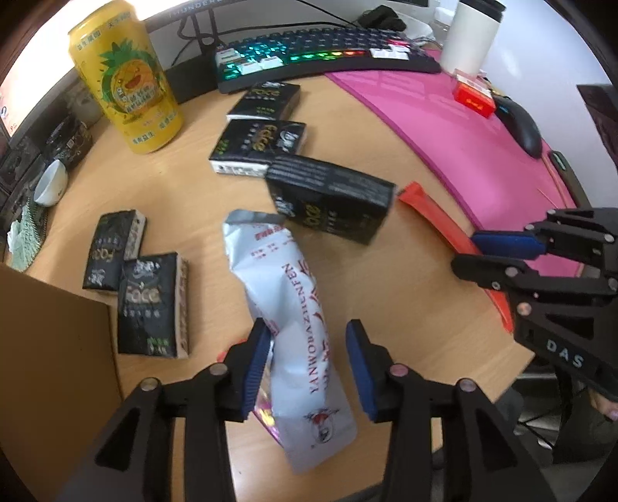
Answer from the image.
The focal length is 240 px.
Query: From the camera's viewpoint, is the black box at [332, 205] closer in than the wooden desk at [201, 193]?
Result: yes
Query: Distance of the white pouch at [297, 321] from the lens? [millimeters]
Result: 95 millimeters
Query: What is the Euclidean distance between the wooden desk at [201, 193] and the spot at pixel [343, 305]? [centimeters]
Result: 12.2 centimeters
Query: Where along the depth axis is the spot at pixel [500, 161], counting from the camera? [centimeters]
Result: 17.0 centimeters
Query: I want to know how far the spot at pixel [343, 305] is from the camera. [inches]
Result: 5.1 inches
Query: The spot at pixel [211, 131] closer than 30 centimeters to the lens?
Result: yes
